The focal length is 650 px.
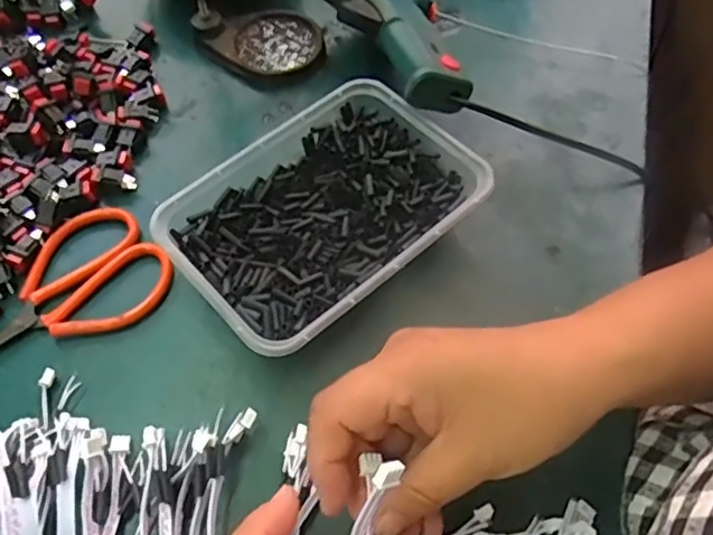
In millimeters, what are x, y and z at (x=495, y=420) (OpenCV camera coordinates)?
(51, 57, 244)

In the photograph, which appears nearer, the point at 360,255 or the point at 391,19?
the point at 360,255

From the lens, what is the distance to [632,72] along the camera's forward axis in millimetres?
450

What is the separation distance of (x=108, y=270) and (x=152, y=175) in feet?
0.246

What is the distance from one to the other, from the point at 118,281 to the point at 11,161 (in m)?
0.111

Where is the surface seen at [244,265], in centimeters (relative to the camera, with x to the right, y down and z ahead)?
(-6.0, -0.1, 34.3)

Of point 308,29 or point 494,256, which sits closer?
point 494,256

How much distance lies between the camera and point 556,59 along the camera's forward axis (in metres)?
0.459

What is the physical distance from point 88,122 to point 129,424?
20.1cm

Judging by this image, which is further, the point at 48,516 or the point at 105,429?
the point at 105,429

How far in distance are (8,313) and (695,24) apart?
0.890 m

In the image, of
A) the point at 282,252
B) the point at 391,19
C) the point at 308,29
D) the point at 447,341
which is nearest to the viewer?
the point at 447,341

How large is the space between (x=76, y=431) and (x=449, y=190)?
234 millimetres

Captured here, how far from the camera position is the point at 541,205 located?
0.400 meters

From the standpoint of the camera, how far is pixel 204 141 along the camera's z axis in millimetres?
420

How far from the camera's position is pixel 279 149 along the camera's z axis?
37.8 cm

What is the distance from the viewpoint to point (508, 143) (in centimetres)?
42.3

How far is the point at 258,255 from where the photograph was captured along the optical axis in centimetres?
34.9

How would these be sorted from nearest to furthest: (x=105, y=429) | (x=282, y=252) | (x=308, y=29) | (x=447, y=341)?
(x=447, y=341), (x=105, y=429), (x=282, y=252), (x=308, y=29)

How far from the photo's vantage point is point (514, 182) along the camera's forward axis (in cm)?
41.2

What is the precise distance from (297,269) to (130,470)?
0.129 m

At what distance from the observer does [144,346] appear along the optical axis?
34.4 centimetres

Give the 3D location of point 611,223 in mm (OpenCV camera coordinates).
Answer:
(150, -26, 391)
